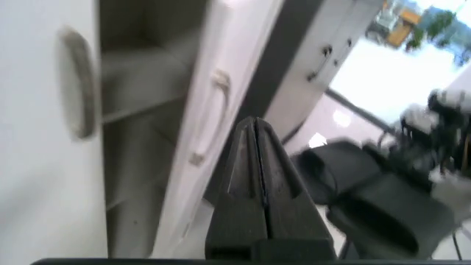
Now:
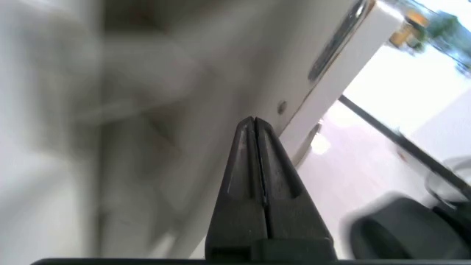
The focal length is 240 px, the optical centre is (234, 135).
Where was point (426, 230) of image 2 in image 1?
[379, 192]
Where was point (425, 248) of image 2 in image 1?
[377, 205]
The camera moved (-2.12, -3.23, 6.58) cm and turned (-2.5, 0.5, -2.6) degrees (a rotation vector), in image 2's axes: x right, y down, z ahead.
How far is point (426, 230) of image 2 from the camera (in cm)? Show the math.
In image 1: (379, 192)
Lens distortion: small
With the camera's turn undone = (379, 192) rotated by (2.5, -0.5, 2.6) degrees = (372, 187)
Parallax in x = 372 - 426 = -54 px
Pixels from centre = 372 - 234 = 138 px
Depth = (focal length · move right - pixels from centre · move ahead) / parallax = (240 · (-2.12) - 138 · 6.58) / (-54) = (-508.8 - 908.04) / (-54) = -1416.84 / (-54) = 26.2 cm
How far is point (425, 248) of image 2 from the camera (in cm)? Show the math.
In image 1: (377, 205)
Lens distortion: small
With the camera's turn undone = (377, 205) rotated by (2.5, -0.5, 2.6) degrees = (369, 200)
Parallax in x = 369 - 425 = -56 px
Pixels from centre = 369 - 234 = 135 px
Depth = (focal length · move right - pixels from centre · move ahead) / parallax = (240 · (-2.12) - 135 · 6.58) / (-56) = (-508.8 - 888.3) / (-56) = -1397.1 / (-56) = 24.9 cm
